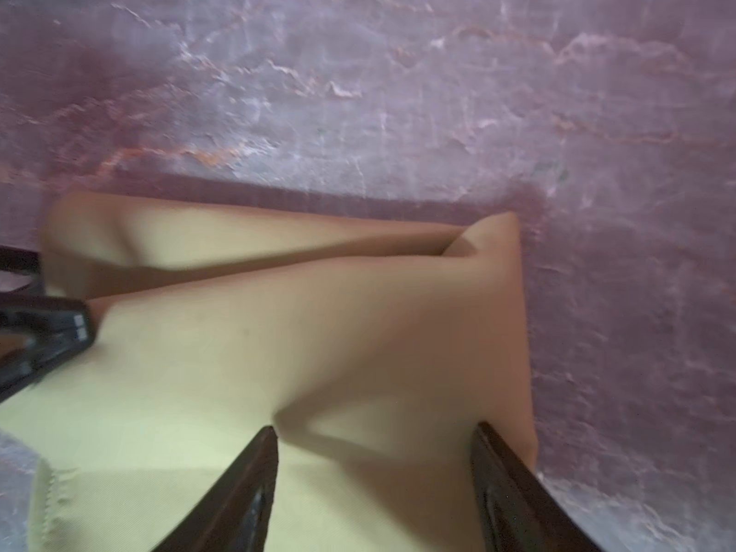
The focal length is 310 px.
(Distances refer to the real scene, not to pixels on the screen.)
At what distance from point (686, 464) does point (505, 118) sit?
0.12 metres

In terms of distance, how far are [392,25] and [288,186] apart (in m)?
0.08

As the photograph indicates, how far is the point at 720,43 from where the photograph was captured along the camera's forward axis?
4.09 inches

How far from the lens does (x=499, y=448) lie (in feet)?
0.27

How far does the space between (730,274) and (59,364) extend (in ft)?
0.73

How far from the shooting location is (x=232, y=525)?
0.07 meters

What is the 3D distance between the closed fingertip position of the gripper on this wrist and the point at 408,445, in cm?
1.3

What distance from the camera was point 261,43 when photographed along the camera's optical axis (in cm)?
14.3

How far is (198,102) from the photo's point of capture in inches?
5.85

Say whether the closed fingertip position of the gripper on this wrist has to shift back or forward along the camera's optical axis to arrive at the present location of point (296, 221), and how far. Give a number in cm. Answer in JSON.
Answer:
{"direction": "forward", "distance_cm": 2.2}

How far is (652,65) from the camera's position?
4.26 inches

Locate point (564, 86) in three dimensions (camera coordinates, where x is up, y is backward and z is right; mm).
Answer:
(67, -114, 74)

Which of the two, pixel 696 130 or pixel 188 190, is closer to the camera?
pixel 696 130

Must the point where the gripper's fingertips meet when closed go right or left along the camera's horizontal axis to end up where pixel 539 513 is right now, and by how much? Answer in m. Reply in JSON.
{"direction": "right", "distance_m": 0.035}

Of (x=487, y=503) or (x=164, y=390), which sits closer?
(x=487, y=503)

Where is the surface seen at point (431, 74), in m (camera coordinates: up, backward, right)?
(0.077, -0.125, 0.026)

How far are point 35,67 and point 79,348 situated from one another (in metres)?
0.17

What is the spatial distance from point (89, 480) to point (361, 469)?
11.2 cm

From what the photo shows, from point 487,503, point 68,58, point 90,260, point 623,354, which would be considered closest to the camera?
point 487,503

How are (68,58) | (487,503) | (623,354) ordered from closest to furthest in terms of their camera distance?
(487,503), (623,354), (68,58)

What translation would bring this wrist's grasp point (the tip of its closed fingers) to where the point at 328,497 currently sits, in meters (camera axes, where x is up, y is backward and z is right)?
(-0.020, -0.008, -0.012)

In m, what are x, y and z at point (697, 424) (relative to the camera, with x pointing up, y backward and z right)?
(-0.045, -0.101, 0.106)

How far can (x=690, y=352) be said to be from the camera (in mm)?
102

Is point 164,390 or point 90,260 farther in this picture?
point 90,260

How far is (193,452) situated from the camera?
4.37 inches

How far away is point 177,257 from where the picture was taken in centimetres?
12.4
